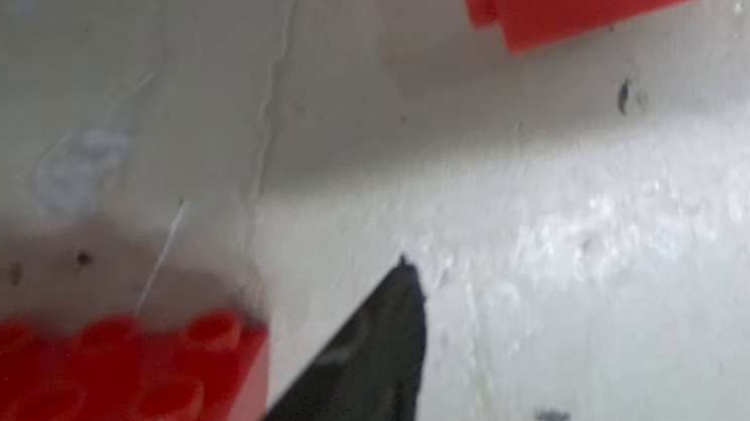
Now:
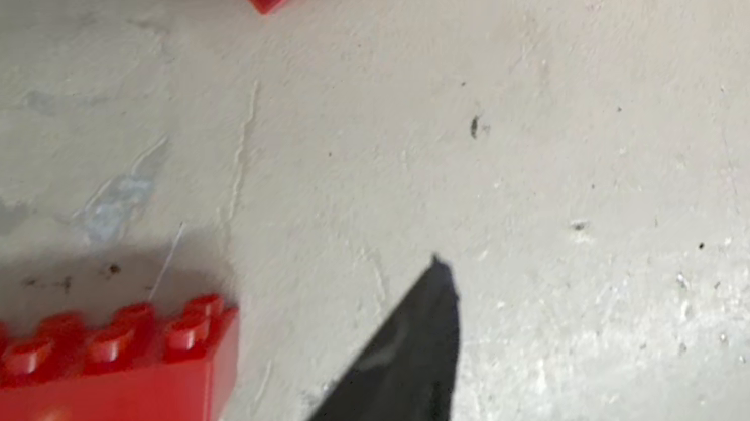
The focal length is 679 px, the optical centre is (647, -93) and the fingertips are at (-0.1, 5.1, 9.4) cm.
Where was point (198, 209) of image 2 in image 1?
[205, 183]
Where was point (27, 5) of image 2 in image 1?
out of view
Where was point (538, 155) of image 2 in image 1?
[718, 146]
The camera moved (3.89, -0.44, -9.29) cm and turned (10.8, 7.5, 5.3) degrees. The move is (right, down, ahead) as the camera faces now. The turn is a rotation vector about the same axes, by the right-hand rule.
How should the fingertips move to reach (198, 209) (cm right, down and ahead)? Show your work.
In image 1: (205, 183)
Lens distortion: small
With the camera's turn undone = (205, 183) rotated by (-10.8, -7.5, -5.3) degrees = (43, 445)
Parallax in y = 445 - 209 = 236 px
Pixels from centre = 445 - (-93) = 538 px
Depth = (focal length · move down - pixels from centre · move ahead) / parallax = (679 · (-0.44) - 538 · (-9.29)) / 236 = (-298.76 - (-4998.02)) / 236 = 4699.26 / 236 = 19.9 cm
Right of the camera ≈ -13.2 cm
Down from the camera ≈ 8.3 cm
Offset = (right, down, depth) - fingertips = (-13.2, 8.3, 19.9) - (-0.1, 5.1, 9.4) = (-13.1, 3.2, 10.5) cm
Between the fingers? no
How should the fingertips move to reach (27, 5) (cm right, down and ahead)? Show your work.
In image 1: out of view, so can't triangulate
Depth ≈ 18.7 cm
Right of the camera = (x - centre x) · depth / focal length = (27 - 647) · 18.7 / 679 = -17.1 cm
Down from the camera = (y - centre y) · depth / focal length = (5 - (-93)) · 18.7 / 679 = 2.7 cm
Offset = (right, down, depth) - fingertips = (-17.1, 2.7, 18.7) - (-0.1, 5.1, 9.4) = (-17.0, -2.4, 9.3) cm
Between the fingers? no
